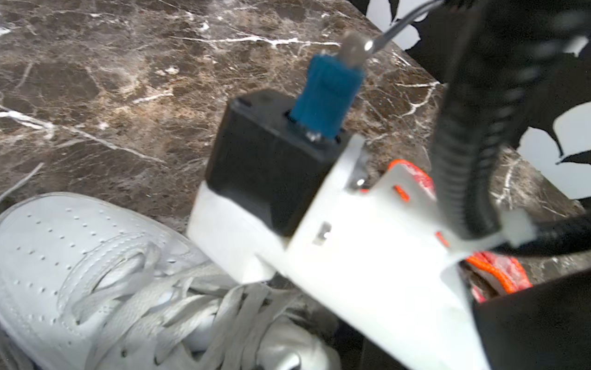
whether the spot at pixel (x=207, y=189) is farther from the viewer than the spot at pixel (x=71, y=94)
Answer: no
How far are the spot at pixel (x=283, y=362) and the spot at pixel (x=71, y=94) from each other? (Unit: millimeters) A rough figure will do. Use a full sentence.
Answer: The distance from the spot at pixel (x=283, y=362) to the spot at pixel (x=71, y=94) is 296 mm.
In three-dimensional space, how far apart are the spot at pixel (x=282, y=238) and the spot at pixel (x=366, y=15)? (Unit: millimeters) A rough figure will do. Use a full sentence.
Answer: The 3D distance between the spot at pixel (x=282, y=238) and the spot at pixel (x=366, y=15) comes to 753 mm.
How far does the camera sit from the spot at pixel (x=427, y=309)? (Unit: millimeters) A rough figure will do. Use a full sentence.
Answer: The spot at pixel (x=427, y=309) has a depth from the camera of 82 mm.
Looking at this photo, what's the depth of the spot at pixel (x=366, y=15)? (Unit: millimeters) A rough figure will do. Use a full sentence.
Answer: From the lens, the spot at pixel (x=366, y=15) is about 725 mm away.
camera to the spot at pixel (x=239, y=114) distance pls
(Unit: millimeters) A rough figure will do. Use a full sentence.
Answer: As far as I can tell, the spot at pixel (x=239, y=114) is 74 mm from the camera.
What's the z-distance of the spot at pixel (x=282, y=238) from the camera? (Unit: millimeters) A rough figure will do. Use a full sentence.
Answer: In camera coordinates, the spot at pixel (x=282, y=238) has a depth of 79 mm.
